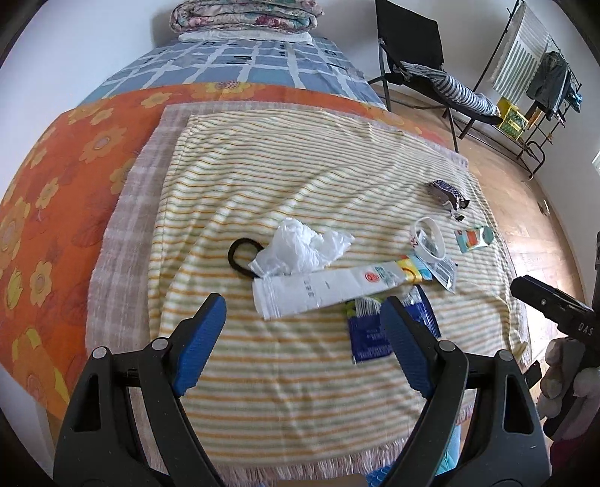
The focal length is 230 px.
Which direction, right or left, gets the yellow striped towel at (263, 180) over to the blue wrapper at (368, 333)?
Right.
width of the crumpled white tissue at (304, 247) more than 10cm?
Nope.
With the crumpled white tissue at (304, 247) as the fixed target, is the blue wrapper at (368, 333) moved down or up in the image?
Up.
